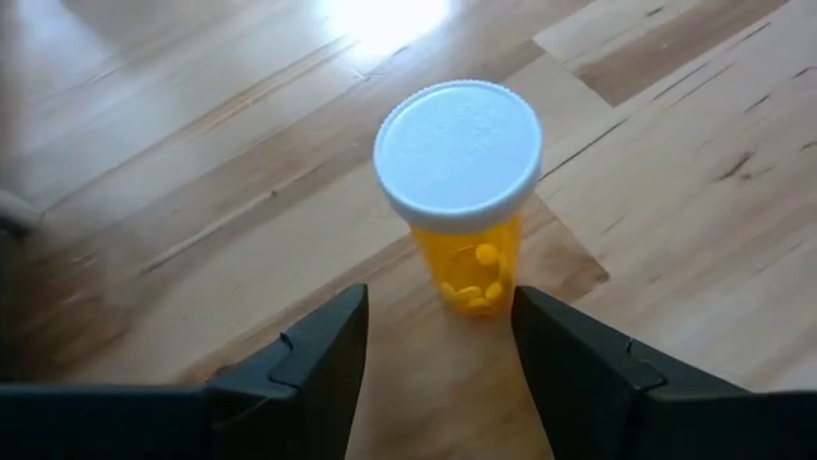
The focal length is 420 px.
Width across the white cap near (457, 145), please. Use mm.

approx. 26mm

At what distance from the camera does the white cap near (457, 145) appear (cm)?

approx. 6.6cm

